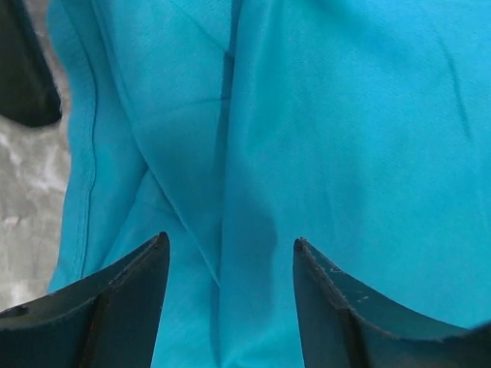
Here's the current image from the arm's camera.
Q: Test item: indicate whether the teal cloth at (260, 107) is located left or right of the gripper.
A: right
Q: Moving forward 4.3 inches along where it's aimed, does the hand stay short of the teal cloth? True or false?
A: False.
